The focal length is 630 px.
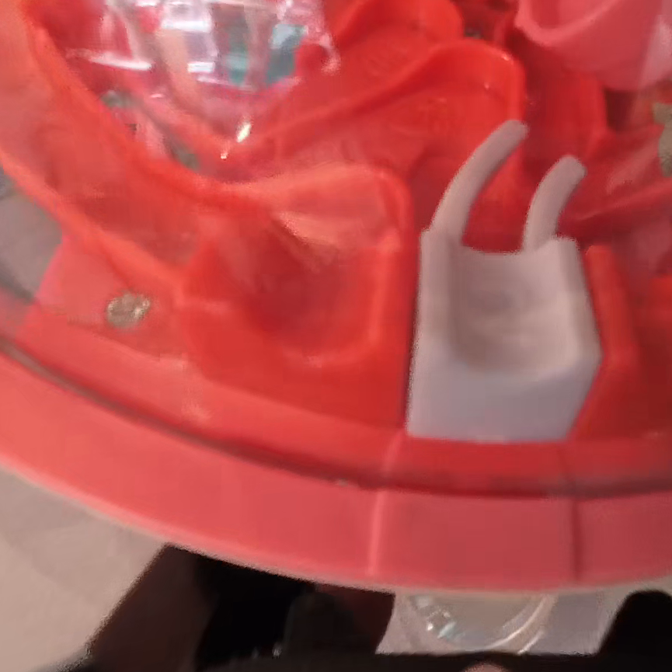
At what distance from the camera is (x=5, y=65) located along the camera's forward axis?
6.0 cm

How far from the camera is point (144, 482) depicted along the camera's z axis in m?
0.059

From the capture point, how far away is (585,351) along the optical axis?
49 millimetres

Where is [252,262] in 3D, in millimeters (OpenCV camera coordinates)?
(-7, -7, 59)

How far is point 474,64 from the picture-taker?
0.055m

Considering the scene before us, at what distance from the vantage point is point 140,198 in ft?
0.192

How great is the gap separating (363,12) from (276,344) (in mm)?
31

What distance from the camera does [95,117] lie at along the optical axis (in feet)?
0.188

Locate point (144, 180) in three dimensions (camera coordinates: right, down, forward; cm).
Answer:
(-1.6, -1.4, 5.9)

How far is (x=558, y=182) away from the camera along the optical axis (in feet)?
0.175

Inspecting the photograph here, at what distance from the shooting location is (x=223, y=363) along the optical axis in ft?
0.191

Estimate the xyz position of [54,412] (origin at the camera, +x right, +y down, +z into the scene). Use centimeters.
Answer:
(-2.2, 0.6, 6.0)

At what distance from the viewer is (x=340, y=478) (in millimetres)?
57
